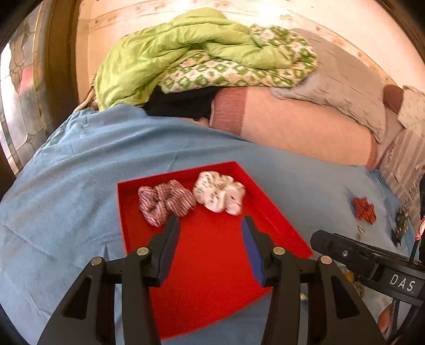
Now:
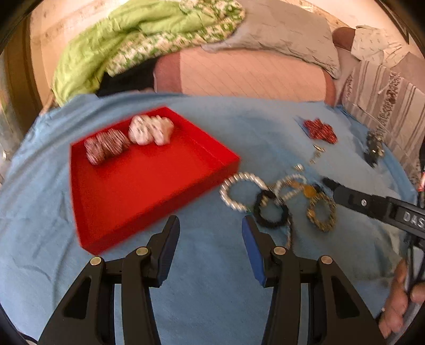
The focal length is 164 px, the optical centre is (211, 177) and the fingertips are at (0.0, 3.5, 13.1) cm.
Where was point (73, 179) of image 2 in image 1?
[125, 241]
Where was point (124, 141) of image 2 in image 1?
[191, 203]
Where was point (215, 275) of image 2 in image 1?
out of view
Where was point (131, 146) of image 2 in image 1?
[196, 207]
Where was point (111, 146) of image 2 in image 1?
[177, 208]
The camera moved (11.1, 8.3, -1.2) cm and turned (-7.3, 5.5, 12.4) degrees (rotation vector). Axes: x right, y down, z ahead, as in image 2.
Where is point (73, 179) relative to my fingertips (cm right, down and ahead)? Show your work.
Match in image 1: (125, 241)
Lens distortion: too large to triangulate
Depth by eye: about 19.2 cm
Right of the camera: about -21.9 cm
Down from the camera: about 0.3 cm
Offset = (right, down, depth) - fingertips = (-21.9, 0.3, 19.2) - (0.0, 3.5, 13.1) = (-21.9, -3.2, 6.1) cm
Between the fingers? no
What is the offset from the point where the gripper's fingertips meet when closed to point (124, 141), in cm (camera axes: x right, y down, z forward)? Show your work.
Match in image 1: (191, 203)
Lens distortion: too large to triangulate
Depth by eye: about 26.3 cm
Right of the camera: about -15.8 cm
Down from the camera: about -6.5 cm
Offset = (right, down, depth) - fingertips = (-15.8, -6.5, 26.3) - (0.0, 3.5, 13.1) = (-15.8, -10.0, 13.2) cm
Between the fingers? no
